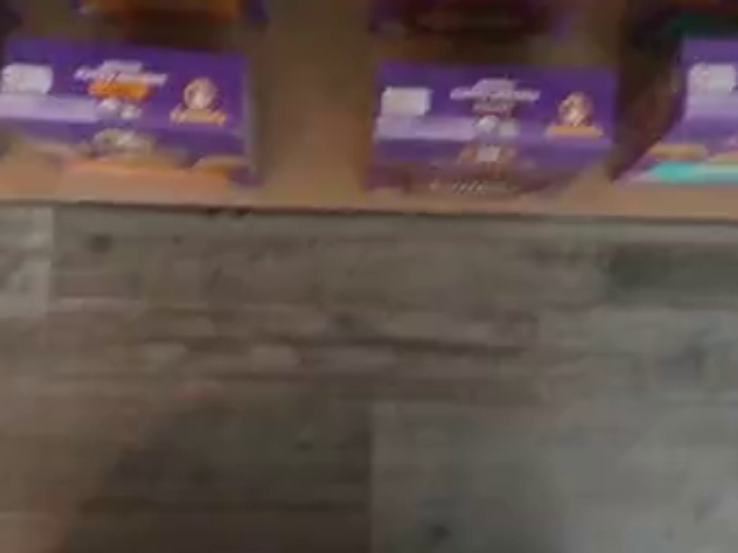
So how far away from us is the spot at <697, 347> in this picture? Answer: 1009 mm
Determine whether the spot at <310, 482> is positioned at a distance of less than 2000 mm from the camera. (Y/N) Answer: Y
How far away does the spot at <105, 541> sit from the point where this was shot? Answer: 982 mm
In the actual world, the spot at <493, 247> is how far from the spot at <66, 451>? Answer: 357 mm
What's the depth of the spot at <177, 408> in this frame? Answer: 992 mm
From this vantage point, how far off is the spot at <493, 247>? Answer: 1010 mm
